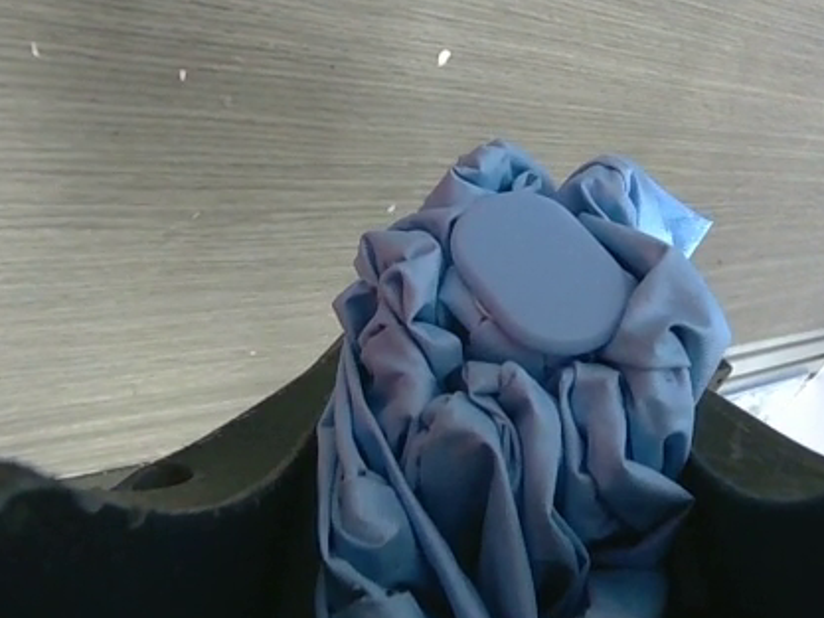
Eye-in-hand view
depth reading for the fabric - 79 millimetres.
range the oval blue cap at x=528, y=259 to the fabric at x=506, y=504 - 28 millimetres.
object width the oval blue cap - 24 millimetres.
